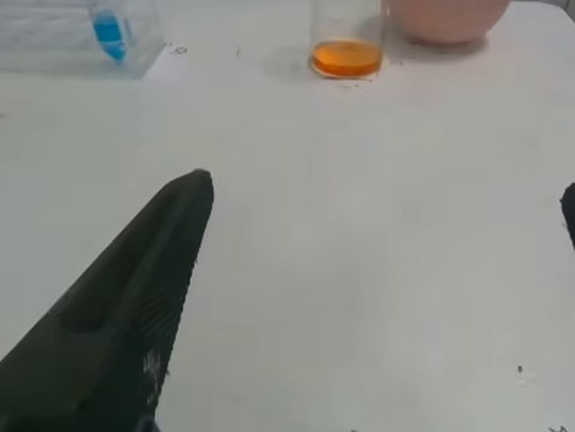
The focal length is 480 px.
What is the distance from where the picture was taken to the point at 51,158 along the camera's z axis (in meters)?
0.394

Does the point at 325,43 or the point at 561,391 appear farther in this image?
the point at 325,43

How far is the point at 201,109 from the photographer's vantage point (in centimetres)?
43.8

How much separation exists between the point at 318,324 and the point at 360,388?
0.143 ft

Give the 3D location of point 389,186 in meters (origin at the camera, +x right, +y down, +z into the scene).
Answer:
(0.076, -0.021, 0.343)

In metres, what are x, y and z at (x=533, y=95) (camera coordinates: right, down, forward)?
(0.236, -0.115, 0.428)

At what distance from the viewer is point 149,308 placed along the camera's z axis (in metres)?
0.088

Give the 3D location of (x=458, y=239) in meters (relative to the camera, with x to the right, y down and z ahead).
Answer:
(0.112, 0.015, 0.299)

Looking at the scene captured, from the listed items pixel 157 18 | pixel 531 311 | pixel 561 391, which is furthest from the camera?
pixel 157 18

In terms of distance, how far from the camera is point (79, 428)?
0.067 m

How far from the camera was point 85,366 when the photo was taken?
0.239 feet

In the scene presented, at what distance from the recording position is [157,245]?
95 millimetres

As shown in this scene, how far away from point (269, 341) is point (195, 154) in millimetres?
185

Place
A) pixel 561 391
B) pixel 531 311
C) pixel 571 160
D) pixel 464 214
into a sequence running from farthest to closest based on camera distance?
pixel 571 160
pixel 464 214
pixel 531 311
pixel 561 391

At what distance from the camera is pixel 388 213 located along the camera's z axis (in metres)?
0.323

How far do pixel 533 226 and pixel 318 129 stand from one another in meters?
0.189

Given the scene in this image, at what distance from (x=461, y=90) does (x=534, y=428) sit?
0.326 metres

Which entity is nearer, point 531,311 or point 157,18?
point 531,311

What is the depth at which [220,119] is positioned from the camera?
424 millimetres

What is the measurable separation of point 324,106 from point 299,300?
0.216 metres

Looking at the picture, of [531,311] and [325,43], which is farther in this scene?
[325,43]

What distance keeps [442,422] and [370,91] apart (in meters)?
0.316

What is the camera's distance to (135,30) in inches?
19.39
